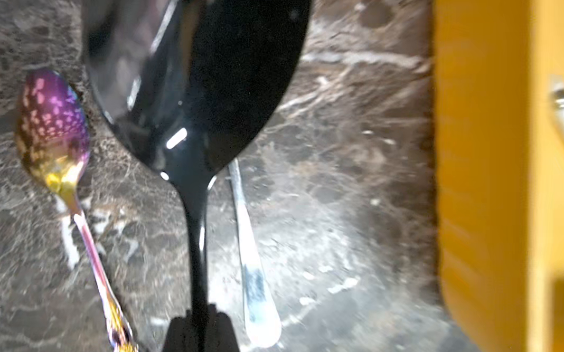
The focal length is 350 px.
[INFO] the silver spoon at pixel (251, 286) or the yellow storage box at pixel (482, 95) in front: The yellow storage box
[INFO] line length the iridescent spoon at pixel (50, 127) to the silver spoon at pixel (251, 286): 5.0 in
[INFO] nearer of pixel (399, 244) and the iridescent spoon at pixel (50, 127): The iridescent spoon at pixel (50, 127)
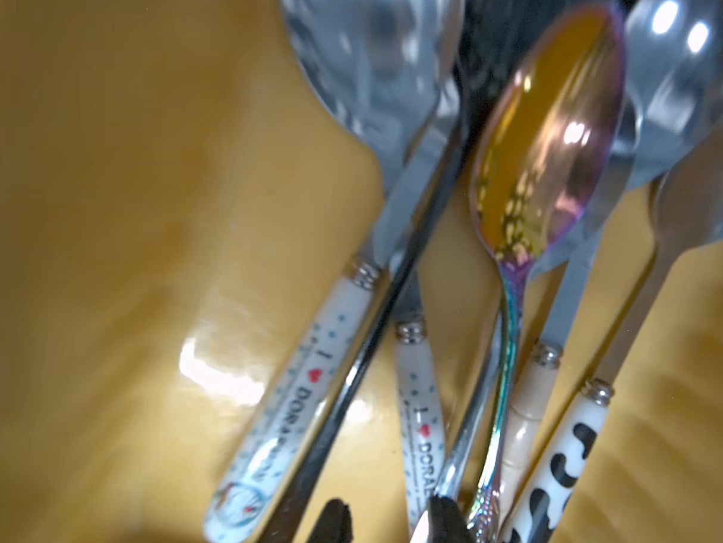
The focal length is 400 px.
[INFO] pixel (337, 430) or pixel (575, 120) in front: Pixel (575, 120)
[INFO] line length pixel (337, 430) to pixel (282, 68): 3.5 in
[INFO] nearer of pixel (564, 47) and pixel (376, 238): Pixel (564, 47)
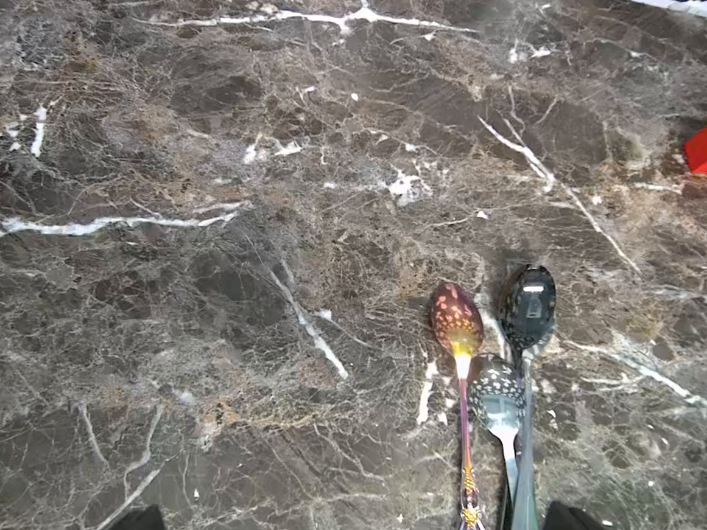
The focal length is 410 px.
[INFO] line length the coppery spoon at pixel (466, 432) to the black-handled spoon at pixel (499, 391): 1.5 in
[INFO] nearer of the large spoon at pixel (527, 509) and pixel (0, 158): The large spoon at pixel (527, 509)
